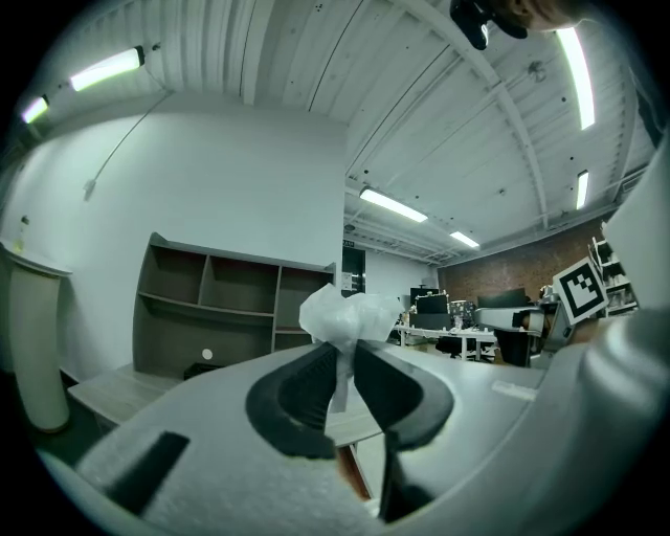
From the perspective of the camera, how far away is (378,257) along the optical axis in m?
4.165

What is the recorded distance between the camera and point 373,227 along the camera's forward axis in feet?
10.031

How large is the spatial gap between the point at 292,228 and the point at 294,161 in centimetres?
52.3

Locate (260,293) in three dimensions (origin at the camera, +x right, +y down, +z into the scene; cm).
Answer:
(-36.5, 12.7, 70.2)

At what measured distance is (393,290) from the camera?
160.57 inches

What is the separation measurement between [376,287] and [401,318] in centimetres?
123.5

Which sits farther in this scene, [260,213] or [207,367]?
[260,213]

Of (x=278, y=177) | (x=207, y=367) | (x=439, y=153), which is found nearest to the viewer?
(x=207, y=367)

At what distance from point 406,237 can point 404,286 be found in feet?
5.176

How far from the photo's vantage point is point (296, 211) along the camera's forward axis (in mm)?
872

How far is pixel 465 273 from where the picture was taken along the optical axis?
3.991 meters

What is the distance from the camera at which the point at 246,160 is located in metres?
0.805

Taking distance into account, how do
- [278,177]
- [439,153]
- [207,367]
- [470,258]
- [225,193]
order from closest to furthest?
[207,367], [225,193], [278,177], [439,153], [470,258]

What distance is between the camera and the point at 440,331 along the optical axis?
1928mm

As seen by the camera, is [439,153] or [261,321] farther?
[439,153]

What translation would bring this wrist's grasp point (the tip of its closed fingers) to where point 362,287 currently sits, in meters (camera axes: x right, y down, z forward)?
(0.621, 0.450, 3.710)

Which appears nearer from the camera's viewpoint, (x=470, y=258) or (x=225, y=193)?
(x=225, y=193)

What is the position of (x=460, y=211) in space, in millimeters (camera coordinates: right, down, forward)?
(2344, -1049, 2479)

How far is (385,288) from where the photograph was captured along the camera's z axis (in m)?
4.005

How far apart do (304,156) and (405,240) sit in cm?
304.1

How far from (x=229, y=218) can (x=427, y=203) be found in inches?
112.66

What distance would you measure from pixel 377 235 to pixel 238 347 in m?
3.577

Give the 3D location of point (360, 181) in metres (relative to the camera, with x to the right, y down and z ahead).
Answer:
(0.340, -1.234, 2.107)

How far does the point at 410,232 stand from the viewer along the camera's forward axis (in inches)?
133.23

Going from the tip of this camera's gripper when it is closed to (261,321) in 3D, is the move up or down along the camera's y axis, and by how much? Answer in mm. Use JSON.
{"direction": "down", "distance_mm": 200}

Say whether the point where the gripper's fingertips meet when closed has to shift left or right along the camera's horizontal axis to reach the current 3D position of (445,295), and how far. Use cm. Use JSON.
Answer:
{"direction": "right", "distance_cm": 158.0}

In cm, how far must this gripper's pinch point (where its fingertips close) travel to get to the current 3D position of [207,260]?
67.1
